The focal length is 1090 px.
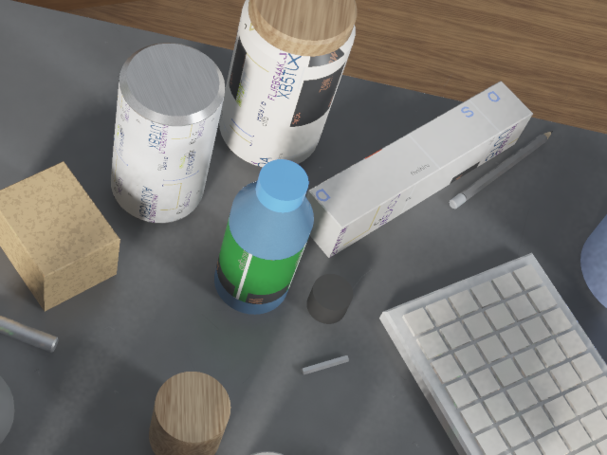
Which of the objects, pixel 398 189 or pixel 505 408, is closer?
pixel 505 408

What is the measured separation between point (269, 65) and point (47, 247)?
0.18 m

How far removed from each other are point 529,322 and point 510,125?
15.6 centimetres

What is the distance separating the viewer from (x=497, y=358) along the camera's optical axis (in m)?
0.74

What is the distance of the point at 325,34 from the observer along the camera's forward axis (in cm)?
69.5

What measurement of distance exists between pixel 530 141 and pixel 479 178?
0.06m

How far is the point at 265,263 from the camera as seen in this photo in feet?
2.23

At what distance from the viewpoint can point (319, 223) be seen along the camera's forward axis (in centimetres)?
76.2

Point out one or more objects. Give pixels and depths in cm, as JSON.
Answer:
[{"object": "cap", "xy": [329, 299], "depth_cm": 73.4}]

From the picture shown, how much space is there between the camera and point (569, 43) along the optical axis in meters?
2.25

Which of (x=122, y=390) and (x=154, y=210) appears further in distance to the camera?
(x=154, y=210)

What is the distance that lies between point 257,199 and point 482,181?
23.9 cm

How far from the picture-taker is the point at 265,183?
2.117 ft

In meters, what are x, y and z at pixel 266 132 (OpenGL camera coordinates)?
(-0.026, 0.067, -0.764)

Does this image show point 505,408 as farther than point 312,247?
No

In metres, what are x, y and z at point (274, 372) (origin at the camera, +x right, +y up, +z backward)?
(-0.019, -0.096, -0.721)

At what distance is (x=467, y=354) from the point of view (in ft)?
2.42

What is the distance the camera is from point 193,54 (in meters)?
0.69
